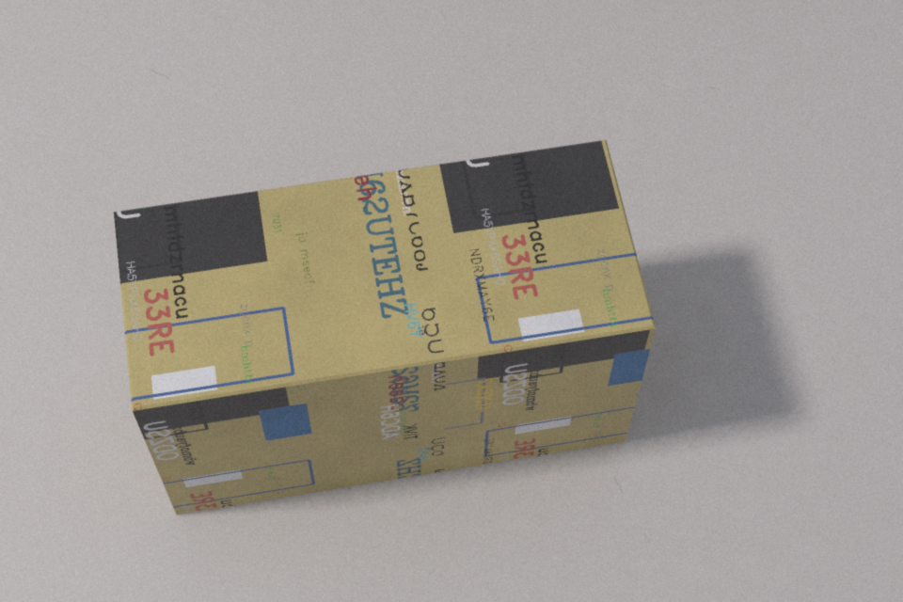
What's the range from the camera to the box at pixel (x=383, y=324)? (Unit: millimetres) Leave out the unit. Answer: 477
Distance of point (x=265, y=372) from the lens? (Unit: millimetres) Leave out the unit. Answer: 470
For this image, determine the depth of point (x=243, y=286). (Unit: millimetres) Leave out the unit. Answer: 483
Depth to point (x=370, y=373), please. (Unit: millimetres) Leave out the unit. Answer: 471
